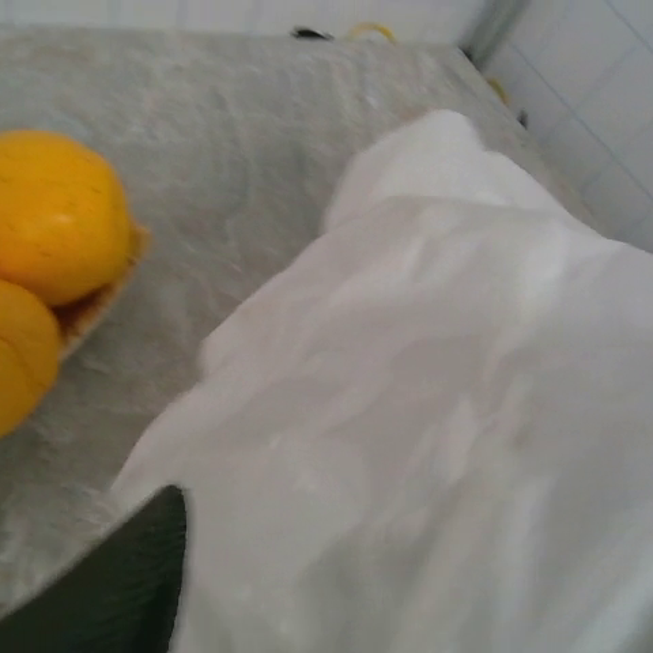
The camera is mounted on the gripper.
Input: After mirroring the image top-to-bottom, is the orange fruit located at [33, 207] on the left or right side?
(1) right
(2) left
Output: 2
Input: To push the woven tan plate located at [78, 319] off the nearer of the photo's left and right edges, which side of it do I poke, right or left?
(1) right
(2) left
Output: 1
